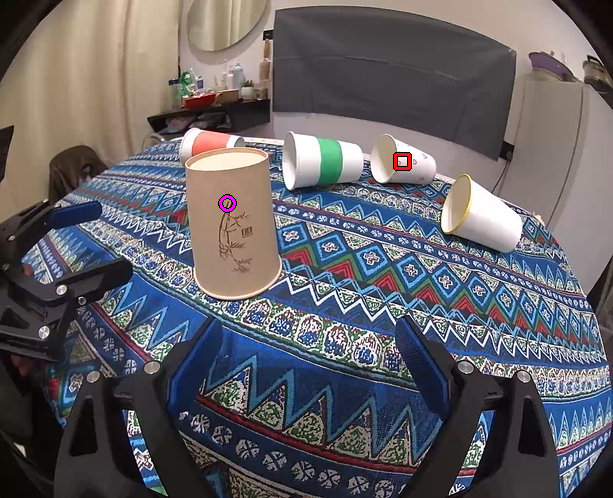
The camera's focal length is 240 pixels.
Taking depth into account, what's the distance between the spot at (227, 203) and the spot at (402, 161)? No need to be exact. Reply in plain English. I'd say 10in.
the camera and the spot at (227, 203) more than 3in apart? yes
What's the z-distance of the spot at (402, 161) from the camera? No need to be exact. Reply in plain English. 11in, roughly.
